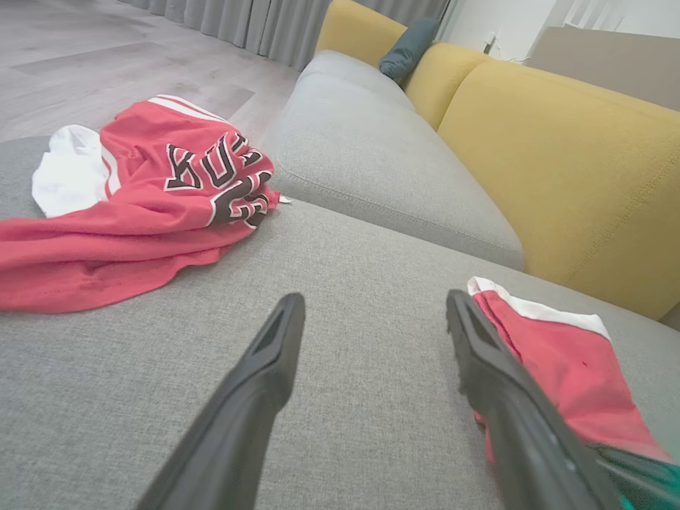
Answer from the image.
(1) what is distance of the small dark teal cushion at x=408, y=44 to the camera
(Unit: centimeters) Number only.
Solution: 222
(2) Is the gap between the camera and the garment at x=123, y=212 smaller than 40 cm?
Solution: yes
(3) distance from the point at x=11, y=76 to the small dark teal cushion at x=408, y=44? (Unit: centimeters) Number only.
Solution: 194
